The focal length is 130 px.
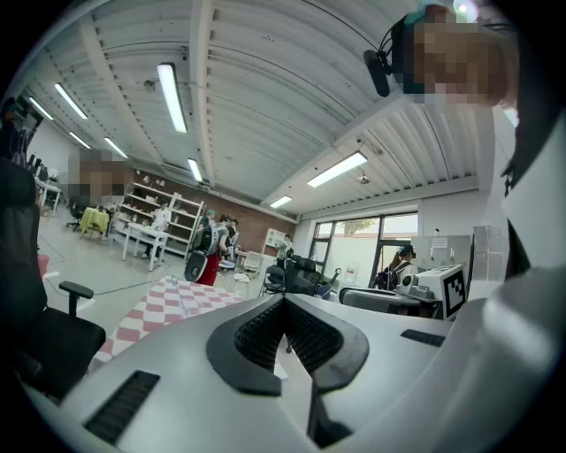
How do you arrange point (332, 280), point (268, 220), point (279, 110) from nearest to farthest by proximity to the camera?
point (279, 110)
point (332, 280)
point (268, 220)

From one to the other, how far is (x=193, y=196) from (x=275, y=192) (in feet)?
10.420

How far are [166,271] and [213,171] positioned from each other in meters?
3.088

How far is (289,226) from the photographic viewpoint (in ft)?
18.137

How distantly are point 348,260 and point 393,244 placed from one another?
126.1cm

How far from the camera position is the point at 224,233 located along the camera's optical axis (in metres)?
1.925

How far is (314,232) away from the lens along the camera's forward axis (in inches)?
193.43

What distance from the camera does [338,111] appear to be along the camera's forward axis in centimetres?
124.4

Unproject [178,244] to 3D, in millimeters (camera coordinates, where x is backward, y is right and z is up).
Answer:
(-3998, -3638, -612)

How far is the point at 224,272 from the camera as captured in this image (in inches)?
146.34

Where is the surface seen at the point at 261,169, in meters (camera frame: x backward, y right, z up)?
(-3.095, -0.498, 1.417)

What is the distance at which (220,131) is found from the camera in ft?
6.667

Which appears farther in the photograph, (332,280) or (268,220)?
(268,220)

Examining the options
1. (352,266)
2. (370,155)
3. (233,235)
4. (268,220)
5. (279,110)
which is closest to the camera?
(279,110)

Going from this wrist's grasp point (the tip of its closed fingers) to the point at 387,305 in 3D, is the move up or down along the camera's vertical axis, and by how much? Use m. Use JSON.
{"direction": "down", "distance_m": 0.043}

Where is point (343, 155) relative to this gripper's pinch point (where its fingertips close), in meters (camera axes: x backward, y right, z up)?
(-1.592, 0.890, 1.101)

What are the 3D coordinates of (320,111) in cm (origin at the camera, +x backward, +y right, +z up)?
(-133.3, 48.8, 145.0)

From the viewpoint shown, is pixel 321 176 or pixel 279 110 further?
pixel 321 176

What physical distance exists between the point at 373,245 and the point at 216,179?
203.75 inches

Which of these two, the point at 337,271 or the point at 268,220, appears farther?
the point at 268,220

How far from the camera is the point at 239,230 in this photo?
4.819 metres

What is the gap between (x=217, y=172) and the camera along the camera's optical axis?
379.4 cm

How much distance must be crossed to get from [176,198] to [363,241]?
5801 millimetres

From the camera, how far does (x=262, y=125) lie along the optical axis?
5.827 ft

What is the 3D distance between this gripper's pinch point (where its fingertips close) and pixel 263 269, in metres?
4.748

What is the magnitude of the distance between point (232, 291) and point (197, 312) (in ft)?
1.394

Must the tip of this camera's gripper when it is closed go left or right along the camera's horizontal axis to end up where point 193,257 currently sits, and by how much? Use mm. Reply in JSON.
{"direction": "left", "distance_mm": 1278}
